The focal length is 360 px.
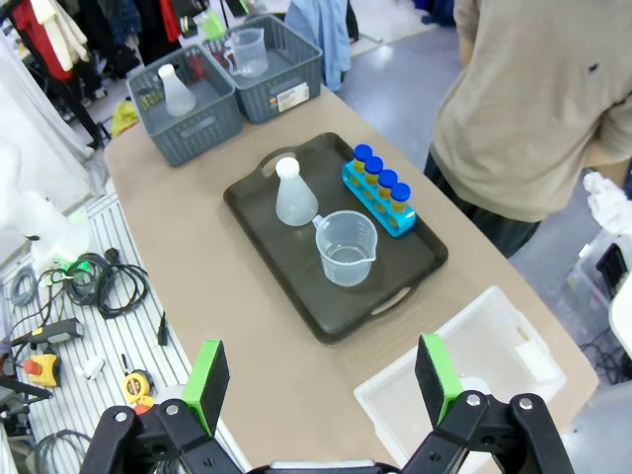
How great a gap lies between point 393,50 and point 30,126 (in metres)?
2.453

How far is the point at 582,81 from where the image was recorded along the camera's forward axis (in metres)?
0.403

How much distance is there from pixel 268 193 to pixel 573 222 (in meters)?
1.781

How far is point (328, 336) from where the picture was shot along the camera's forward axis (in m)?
0.587

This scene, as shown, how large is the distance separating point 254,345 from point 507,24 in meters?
0.693

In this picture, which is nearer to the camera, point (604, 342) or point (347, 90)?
point (604, 342)

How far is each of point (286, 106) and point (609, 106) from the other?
71.3 centimetres

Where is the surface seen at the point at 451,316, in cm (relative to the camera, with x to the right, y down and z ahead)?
(24.0, 12.9, 59.8)

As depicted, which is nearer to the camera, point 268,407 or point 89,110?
point 268,407

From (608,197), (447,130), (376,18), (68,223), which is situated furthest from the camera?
(376,18)

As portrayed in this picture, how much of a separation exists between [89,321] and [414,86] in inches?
89.42

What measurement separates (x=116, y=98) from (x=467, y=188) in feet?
8.993

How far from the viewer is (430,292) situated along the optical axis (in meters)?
0.621

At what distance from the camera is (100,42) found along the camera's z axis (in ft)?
4.529

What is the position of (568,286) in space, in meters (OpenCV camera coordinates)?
(1.268, 0.217, 1.489)

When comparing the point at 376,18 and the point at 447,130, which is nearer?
the point at 447,130

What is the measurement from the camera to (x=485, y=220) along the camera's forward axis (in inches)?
31.18

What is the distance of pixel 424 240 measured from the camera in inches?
26.00

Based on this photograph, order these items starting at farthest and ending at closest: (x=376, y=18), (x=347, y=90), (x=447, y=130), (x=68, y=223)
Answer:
1. (x=376, y=18)
2. (x=347, y=90)
3. (x=68, y=223)
4. (x=447, y=130)

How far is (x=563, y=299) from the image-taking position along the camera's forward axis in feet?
4.805

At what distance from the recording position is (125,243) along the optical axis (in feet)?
2.901

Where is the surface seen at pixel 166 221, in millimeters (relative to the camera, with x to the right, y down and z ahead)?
(-329, -48, 740)

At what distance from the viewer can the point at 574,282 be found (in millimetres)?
1458
